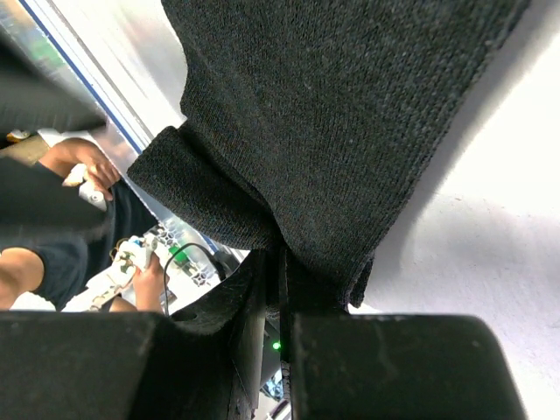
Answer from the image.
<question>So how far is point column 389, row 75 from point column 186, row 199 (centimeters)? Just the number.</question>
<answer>9.0</answer>
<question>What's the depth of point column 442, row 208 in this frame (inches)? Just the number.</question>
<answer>3.0</answer>
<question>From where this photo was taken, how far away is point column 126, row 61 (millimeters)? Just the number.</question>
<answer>191</answer>
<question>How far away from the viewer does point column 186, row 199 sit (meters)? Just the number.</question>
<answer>0.129</answer>
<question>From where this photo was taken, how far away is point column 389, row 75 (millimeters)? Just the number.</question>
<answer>62</answer>
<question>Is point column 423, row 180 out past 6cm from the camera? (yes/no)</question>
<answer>Yes.</answer>
